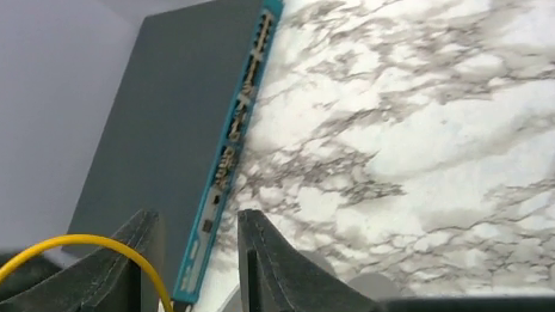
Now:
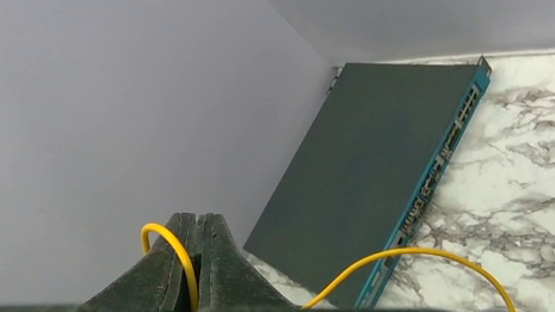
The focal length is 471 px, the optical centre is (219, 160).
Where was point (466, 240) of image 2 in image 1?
[281, 182]
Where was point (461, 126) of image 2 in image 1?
[261, 57]
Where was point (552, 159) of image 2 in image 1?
[349, 71]
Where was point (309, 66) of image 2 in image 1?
[110, 30]
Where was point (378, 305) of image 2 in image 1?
[206, 280]
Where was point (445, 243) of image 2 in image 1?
[262, 190]
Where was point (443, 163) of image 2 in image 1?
[249, 102]
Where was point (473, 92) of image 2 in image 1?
[266, 18]
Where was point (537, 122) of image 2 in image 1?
[331, 36]
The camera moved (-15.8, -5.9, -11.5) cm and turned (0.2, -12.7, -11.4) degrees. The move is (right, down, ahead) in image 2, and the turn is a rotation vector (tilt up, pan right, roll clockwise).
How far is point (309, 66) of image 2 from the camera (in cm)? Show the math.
Match in image 1: (110, 30)
Lens distortion: small
Corrected for the turn = (110, 30) rotated by (-0.2, 12.7, 11.4) degrees = (243, 26)
Parallax in x = 243 − 309 = -66 px
Pixels from centre = 243 − 219 = 24 px
Depth = (focal length × move right − pixels from centre × move ahead) ÷ parallax = (471 × (-15.8) − 24 × (-11.5)) ÷ (-66) = (-7441.8 − (-276)) ÷ (-66) = -7165.8 ÷ (-66) = 108.6 cm
